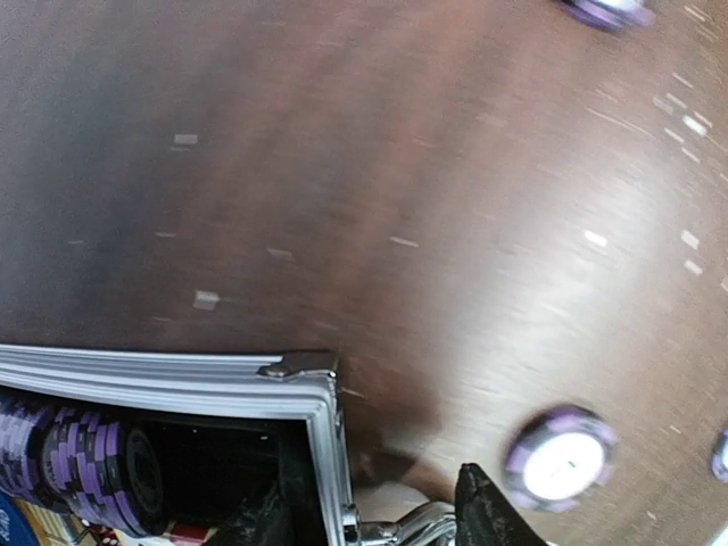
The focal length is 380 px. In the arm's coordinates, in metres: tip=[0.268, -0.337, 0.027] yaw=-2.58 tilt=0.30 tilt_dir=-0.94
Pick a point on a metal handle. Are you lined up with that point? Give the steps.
Metal handle: at (398, 529)
Going straight down, the gripper lands at: (379, 445)
Offset right in the picture ≈ 0.006 m
Offset up in the picture ≈ -0.024 m
Picture right, in the arm's axes = (cos(yaw), sin(yaw)) = (cos(-2.58), sin(-2.58)) = (-0.846, -0.533)
Picture up, in the arm's axes = (-sin(yaw), cos(yaw)) = (0.533, -0.846)
Move = offset right × picture right + offset up × picture up = 0.006 × (-0.846, -0.533) + (-0.024) × (0.533, -0.846) = (-0.018, 0.017) m
New position = tip + move = (0.268, -0.337) + (-0.018, 0.017) = (0.250, -0.320) m
Length of the move = √((-0.018)² + 0.017²) = 0.025 m
Lined up (within 0.02 m)? 0.025 ≥ 0.02, so no
